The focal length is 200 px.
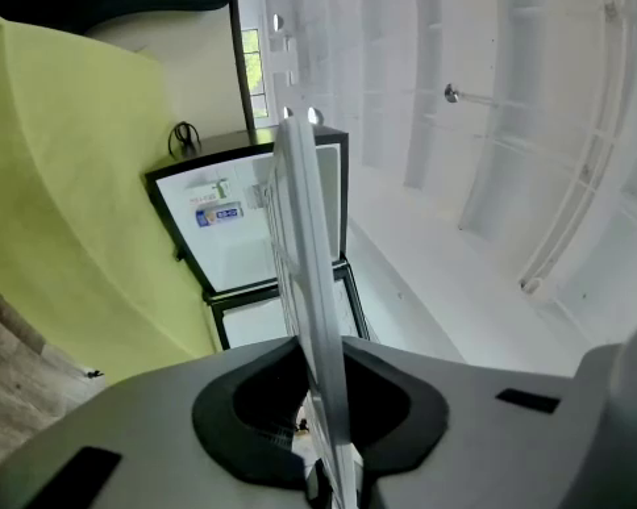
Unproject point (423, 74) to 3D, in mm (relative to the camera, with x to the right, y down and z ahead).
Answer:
(1497, -2521, 1961)

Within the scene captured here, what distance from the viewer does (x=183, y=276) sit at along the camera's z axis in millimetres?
487

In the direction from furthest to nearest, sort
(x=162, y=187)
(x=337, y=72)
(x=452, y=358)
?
(x=337, y=72) > (x=452, y=358) > (x=162, y=187)

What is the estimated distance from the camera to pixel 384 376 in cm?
6.6

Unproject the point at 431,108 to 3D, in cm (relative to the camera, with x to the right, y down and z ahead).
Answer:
(161.0, -204.5, 215.9)

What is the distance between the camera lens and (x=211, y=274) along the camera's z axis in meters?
0.57

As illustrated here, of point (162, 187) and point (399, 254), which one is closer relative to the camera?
point (162, 187)

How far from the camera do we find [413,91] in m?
2.25

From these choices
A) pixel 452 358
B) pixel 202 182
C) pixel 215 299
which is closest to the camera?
pixel 202 182

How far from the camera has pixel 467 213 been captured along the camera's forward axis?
2273 mm

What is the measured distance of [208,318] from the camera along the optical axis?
574 millimetres

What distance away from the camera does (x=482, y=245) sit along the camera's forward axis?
6.974 feet

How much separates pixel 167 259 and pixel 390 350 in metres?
0.53

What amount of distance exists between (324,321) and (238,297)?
57.3cm

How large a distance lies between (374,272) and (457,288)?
1742 millimetres

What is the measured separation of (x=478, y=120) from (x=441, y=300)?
207.7 cm

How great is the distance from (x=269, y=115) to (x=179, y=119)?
4088 millimetres

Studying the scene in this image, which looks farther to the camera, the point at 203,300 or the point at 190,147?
the point at 203,300

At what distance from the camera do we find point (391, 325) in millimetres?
3275

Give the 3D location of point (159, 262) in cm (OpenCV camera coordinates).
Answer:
(-36.3, 2.4, 38.6)

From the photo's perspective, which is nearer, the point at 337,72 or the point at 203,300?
the point at 203,300

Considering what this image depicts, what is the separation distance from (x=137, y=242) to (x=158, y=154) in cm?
28.6

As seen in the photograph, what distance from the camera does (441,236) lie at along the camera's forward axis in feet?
7.68
